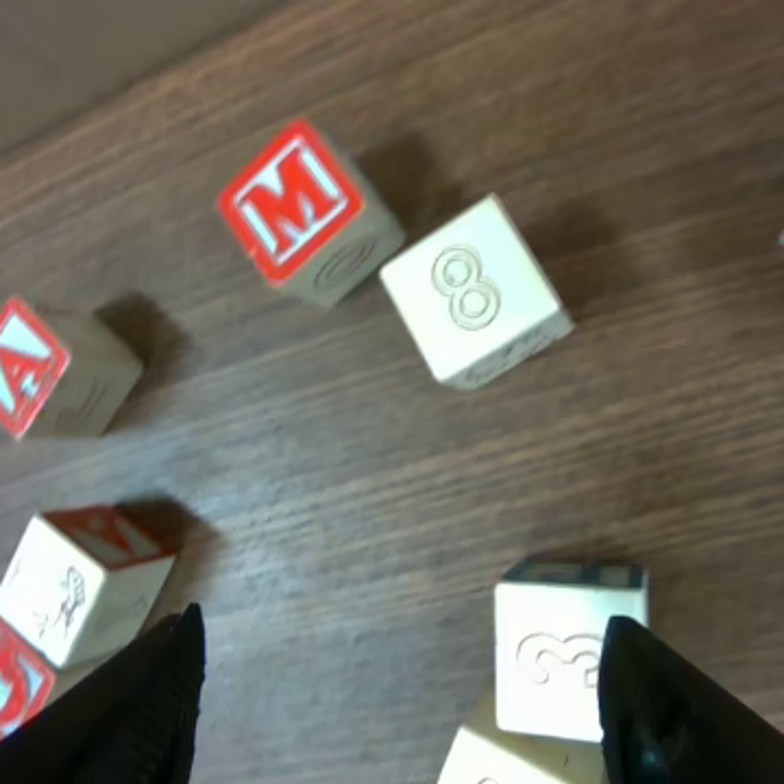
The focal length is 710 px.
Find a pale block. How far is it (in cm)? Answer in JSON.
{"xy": [467, 284], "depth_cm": 15.1}
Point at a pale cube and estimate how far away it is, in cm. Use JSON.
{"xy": [90, 565], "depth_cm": 18.3}
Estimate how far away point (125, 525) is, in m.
0.207
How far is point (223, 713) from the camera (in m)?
0.202
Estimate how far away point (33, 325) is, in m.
0.192
